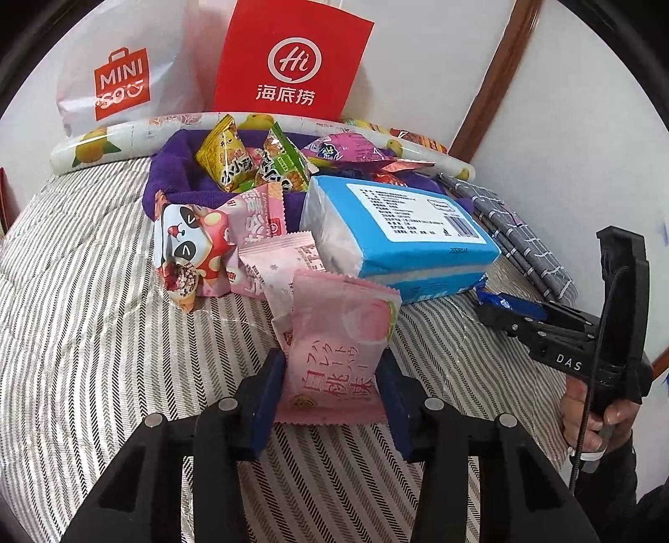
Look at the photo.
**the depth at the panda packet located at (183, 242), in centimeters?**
around 11.2 cm

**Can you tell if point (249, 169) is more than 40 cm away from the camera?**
no

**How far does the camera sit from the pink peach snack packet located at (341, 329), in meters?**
around 0.102 m

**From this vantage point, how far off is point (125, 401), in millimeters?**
around 87 mm

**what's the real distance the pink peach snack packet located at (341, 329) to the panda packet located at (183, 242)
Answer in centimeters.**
around 8.8 cm

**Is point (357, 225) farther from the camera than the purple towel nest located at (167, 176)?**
no

